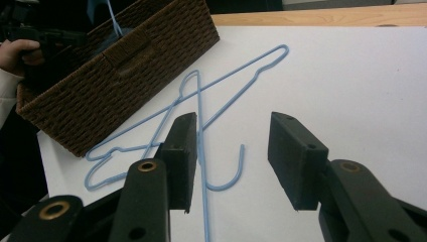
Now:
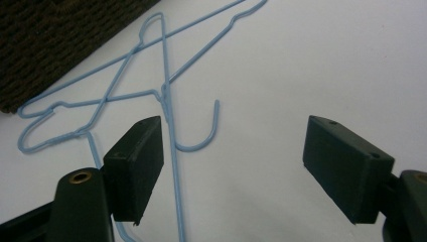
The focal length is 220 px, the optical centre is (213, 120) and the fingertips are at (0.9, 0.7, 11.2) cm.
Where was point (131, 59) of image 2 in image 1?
[172, 111]
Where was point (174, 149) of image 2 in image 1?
[205, 189]
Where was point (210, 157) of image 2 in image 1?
[236, 197]
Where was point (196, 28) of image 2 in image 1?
[226, 81]
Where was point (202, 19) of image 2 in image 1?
[232, 73]
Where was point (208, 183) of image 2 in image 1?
[234, 220]
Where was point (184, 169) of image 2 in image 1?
[213, 207]
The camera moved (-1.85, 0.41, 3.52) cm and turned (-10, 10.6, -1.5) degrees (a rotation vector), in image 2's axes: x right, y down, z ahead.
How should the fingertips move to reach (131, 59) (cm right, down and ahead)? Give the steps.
Match in image 1: (172, 111)
Lens distortion: small
Corrected for the turn = (172, 111) rotated by (10, -10.6, 1.5) degrees = (127, 68)
Disparity in y = 68 - 59 = 9 px, too small to triangulate
Estimated depth ~ 31.3 cm
Right of the camera = (x - centre x) * depth / focal length = (131 - 213) * 31.3 / 220 = -11.7 cm
Down from the camera = (y - centre y) * depth / focal length = (59 - 120) * 31.3 / 220 = -8.7 cm
From the fingertips = (right, down, depth) - fingertips = (-11.7, -8.7, 31.3) - (0.9, 0.7, 11.2) = (-12.6, -9.4, 20.1) cm
Between the fingers? no
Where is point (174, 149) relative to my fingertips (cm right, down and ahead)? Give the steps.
Match in image 1: (205, 189)
Lens distortion: small
Corrected for the turn = (205, 189) rotated by (10, -10.6, 1.5) degrees = (163, 149)
Disparity in x = 163 - 174 = -11 px
Pixels from centre = 163 - 213 = -50 px
Depth = (focal length * move right - pixels from centre * move ahead) / disparity = (220 * (-1.85) - (-50) * 3.52) / (-11) = (-407 - (-176)) / (-11) = -231 / (-11) = 21.0 cm
Right of the camera = (x - centre x) * depth / focal length = (174 - 213) * 21.0 / 220 = -3.7 cm
Down from the camera = (y - centre y) * depth / focal length = (149 - 120) * 21.0 / 220 = 2.8 cm
From the fingertips = (right, down, depth) - fingertips = (-3.7, 2.8, 21.0) - (0.9, 0.7, 11.2) = (-4.6, 2.1, 9.8) cm
Between the fingers? no
